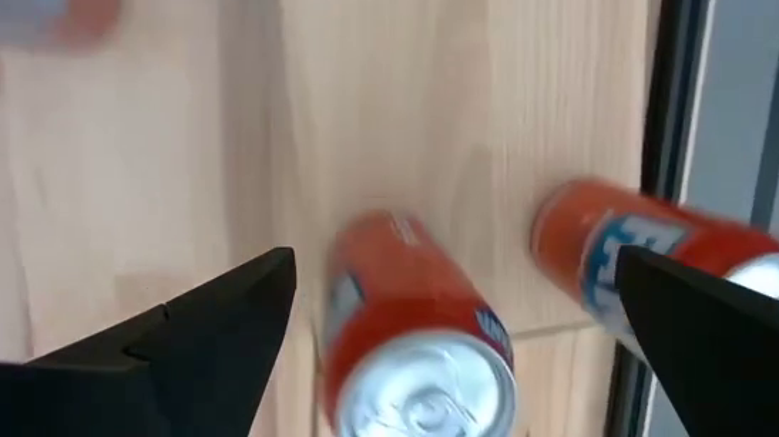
If a person looks straight into the lens, is the red can at <594, 218> on their left side relative to the orange can at <416, 356>?
yes

Would a hand coming straight in from the right edge of the frame pass the red can at <594, 218>'s horizontal position before reaching the orange can at <416, 356>'s?
yes

Would a line sliding down from the top of the photo reach the orange can at <416, 356> before the red can at <594, 218>?
no

If a horizontal line swept down the image from its top edge, which would it touch first, the red can at <594, 218> or the orange can at <416, 356>?
the red can

